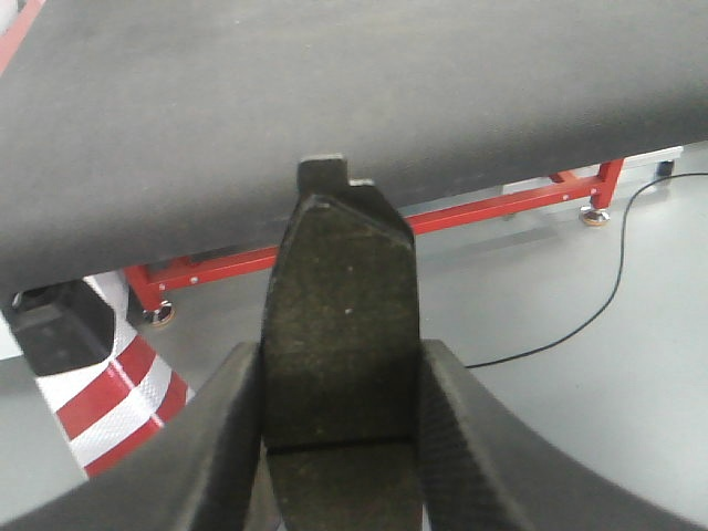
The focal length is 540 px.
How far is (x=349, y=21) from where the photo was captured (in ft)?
2.649

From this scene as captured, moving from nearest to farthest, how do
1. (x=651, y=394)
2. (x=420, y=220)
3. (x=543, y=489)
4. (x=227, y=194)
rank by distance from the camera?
(x=543, y=489) < (x=227, y=194) < (x=651, y=394) < (x=420, y=220)

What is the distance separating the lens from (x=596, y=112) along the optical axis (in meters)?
0.591

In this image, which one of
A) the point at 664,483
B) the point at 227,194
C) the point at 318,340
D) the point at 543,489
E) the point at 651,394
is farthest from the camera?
the point at 651,394

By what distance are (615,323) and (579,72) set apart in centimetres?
91.4

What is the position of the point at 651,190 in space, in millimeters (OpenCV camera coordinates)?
(944, -157, 1675)

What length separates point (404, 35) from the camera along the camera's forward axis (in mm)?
754

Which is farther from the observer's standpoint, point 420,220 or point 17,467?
point 420,220

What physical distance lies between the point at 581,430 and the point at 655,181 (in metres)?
0.922

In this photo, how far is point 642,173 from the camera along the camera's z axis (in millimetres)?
1695

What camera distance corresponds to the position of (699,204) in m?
1.633

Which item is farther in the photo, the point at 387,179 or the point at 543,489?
the point at 387,179

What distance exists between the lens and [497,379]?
49.79 inches

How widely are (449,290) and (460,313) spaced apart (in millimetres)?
85

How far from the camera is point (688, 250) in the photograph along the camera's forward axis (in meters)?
1.515

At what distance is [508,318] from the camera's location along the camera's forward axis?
1.396m

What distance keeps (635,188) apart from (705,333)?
51.5cm

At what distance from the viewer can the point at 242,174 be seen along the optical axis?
0.571 m

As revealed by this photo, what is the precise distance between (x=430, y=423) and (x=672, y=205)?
71.59 inches

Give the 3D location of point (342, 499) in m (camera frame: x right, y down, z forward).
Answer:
(0.000, 0.058, 0.125)

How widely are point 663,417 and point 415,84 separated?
95.9 cm

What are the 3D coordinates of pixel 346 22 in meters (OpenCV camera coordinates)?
(0.008, -0.323, 0.805)

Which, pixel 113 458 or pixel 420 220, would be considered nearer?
pixel 113 458
